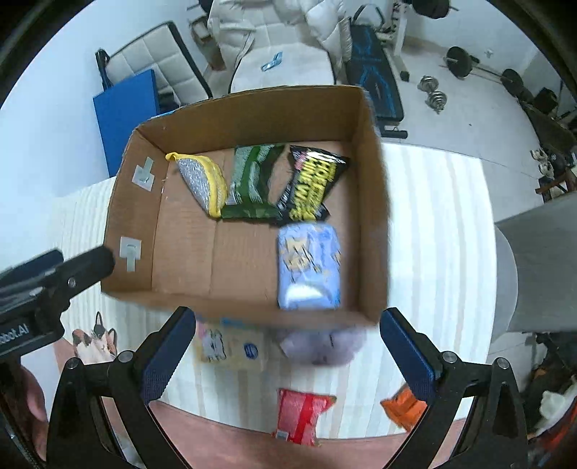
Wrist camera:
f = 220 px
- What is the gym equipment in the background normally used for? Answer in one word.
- Exercise
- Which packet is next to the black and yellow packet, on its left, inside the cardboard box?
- The green packet is on its left.
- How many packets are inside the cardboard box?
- Four packets
- please estimate depth for the orange pack at 402,406
- Estimated at 21.6 cm.
- How far off is the orange pack at 402,406 from the spot at pixel 326,244?
- Looks like 25.4 cm.
